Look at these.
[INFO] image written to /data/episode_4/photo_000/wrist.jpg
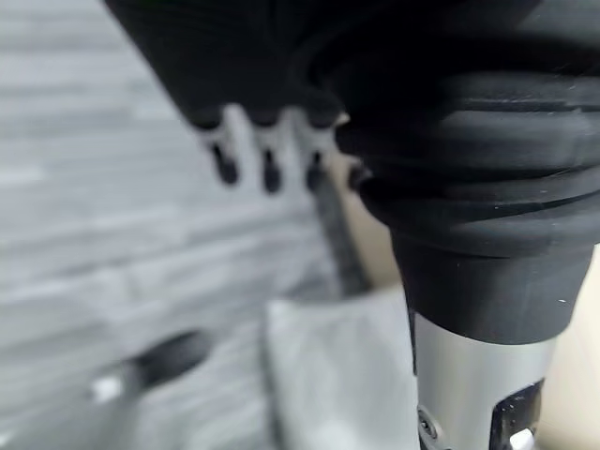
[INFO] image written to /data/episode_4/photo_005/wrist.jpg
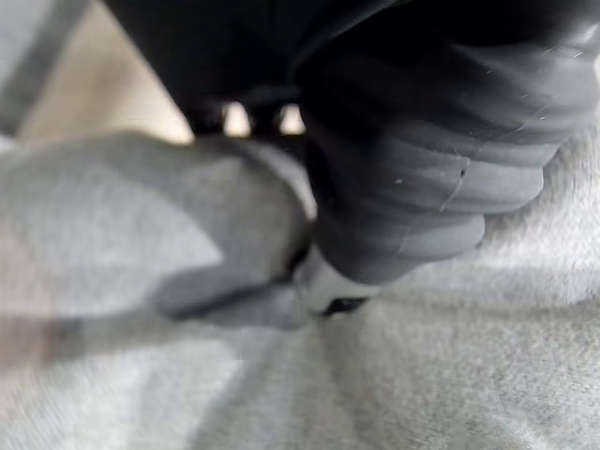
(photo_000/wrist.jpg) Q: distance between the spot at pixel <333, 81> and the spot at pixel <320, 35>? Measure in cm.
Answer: Close to 1.0 cm.
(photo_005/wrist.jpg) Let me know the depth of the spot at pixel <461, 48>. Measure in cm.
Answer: Approximately 4.8 cm.
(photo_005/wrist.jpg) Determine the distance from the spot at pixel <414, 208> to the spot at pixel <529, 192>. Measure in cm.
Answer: About 2.5 cm apart.
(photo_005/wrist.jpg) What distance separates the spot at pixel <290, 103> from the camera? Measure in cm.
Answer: About 9.5 cm from the camera.
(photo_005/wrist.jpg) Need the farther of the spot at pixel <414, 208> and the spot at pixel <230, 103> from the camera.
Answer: The spot at pixel <230, 103>, I'd say.
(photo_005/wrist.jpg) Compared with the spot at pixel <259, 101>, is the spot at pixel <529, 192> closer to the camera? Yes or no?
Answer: yes
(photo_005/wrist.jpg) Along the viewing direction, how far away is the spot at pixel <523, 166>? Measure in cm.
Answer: 6.0 cm from the camera.
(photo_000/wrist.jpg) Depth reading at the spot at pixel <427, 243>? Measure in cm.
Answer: Approximately 7.0 cm.
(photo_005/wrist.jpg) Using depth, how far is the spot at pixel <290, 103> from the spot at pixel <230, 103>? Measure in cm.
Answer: That's roughly 2.0 cm.
